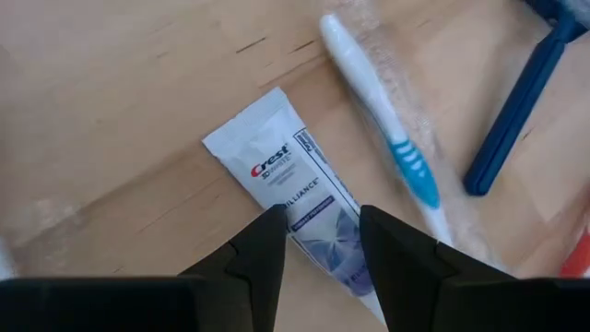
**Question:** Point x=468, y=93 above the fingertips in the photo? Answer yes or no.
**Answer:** Yes.

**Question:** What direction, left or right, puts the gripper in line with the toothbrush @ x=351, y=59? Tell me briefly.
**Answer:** Right, no doubt.

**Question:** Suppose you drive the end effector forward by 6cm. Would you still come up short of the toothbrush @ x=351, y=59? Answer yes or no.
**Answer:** no

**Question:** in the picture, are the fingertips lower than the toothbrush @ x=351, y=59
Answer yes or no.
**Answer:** Yes.

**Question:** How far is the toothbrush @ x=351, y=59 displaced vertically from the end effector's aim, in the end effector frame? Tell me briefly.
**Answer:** Around 5.6cm up, I think.

